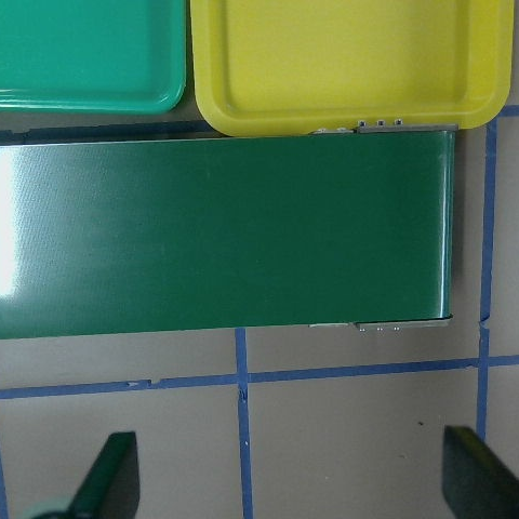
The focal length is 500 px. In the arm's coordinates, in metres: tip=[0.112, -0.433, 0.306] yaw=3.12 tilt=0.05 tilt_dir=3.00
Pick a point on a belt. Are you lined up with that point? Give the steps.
Belt: pixel (172, 233)
Spot straight below the gripper: (253, 301)
Error right in the picture: about -0.062 m
Error up in the picture: about 0.056 m
Picture right, in the arm's axes = (cos(yaw), sin(yaw)) = (cos(3.12), sin(3.12)) = (-1.000, 0.022)
Picture up, in the arm's axes = (-sin(yaw), cos(yaw)) = (-0.022, -1.000)
Move = error right * picture right + error up * picture up = -0.062 * (-1.000, 0.022) + 0.056 * (-0.022, -1.000) = (0.061, -0.057) m
New position = tip + move = (0.112, -0.433) + (0.061, -0.057) = (0.173, -0.490) m
Distance to move = sqrt(0.061^2 + (-0.057)^2) = 0.083 m
Lined up (within 0.02 m)? 0.083 >= 0.02, so no
